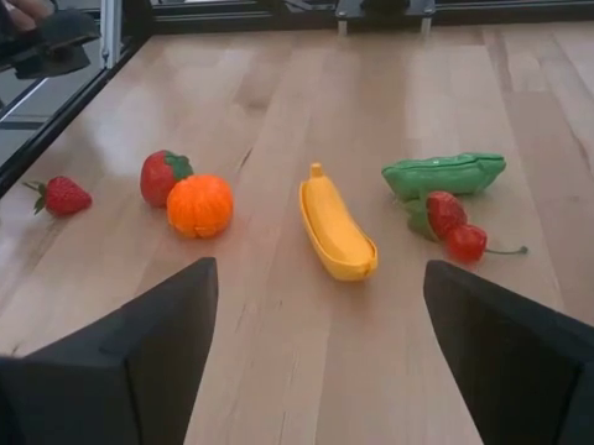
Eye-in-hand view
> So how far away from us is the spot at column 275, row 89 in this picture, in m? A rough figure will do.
roughly 0.47m
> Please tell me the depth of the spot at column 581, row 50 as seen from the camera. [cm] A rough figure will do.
roughly 47cm
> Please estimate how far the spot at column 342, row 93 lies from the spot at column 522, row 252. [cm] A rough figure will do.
roughly 26cm
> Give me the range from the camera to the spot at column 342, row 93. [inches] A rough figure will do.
roughly 18in
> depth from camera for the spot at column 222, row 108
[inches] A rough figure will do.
roughly 18in
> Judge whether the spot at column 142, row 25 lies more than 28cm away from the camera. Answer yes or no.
yes
